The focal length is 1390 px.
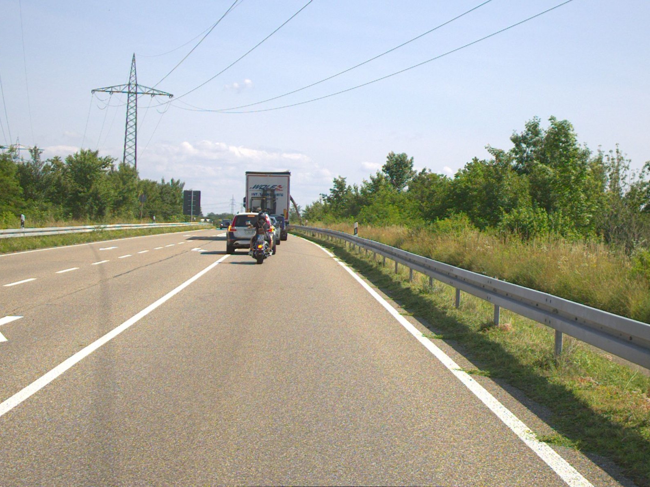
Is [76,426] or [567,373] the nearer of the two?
[76,426]

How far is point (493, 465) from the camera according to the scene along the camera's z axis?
27.8 ft

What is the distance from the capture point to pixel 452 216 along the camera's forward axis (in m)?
69.2

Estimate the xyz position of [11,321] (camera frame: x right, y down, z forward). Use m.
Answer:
(-4.18, 1.04, 18.62)

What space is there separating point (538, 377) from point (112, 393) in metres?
3.78

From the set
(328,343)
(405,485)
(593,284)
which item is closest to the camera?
(405,485)

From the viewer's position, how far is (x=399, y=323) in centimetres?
1915

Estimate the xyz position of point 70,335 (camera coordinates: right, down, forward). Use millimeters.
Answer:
(-3043, 1099, 16643)

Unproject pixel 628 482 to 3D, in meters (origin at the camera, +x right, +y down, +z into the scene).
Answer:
(1.73, 1.36, 7.94)

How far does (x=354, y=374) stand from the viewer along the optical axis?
13.1 metres

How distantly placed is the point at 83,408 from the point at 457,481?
3.69 meters

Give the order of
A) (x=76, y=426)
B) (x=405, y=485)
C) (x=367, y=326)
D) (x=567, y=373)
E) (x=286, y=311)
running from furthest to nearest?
1. (x=286, y=311)
2. (x=367, y=326)
3. (x=567, y=373)
4. (x=76, y=426)
5. (x=405, y=485)

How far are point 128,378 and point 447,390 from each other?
2910mm

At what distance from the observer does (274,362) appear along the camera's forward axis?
14079 mm

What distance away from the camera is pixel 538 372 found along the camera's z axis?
42.2 feet

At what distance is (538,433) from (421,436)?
2.76 feet

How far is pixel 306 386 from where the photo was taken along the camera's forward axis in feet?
39.8

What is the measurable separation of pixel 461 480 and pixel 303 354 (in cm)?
708

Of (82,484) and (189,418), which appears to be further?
(189,418)

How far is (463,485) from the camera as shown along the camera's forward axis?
7.83 meters

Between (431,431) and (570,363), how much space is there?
3816 millimetres

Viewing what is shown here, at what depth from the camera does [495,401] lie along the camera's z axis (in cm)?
1135
